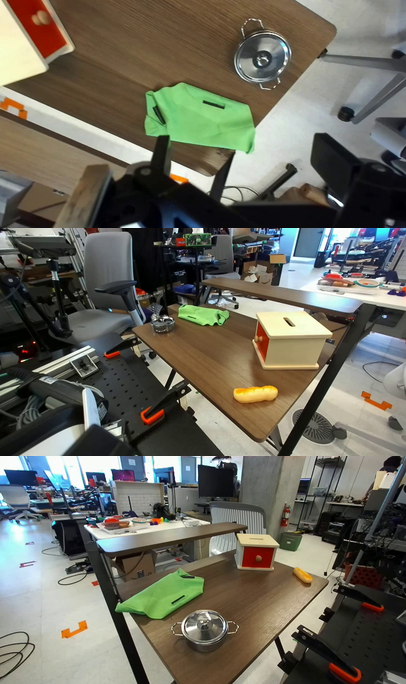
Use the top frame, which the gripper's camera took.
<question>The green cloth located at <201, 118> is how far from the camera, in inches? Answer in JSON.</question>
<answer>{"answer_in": 23.1}</answer>
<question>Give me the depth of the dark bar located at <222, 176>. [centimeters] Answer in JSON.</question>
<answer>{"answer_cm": 69.5}</answer>
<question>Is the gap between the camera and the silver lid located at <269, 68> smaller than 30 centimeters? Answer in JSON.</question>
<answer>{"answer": false}</answer>
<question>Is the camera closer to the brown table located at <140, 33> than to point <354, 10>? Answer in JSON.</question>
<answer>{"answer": true}</answer>
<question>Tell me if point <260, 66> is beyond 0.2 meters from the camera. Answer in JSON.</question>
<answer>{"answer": true}</answer>
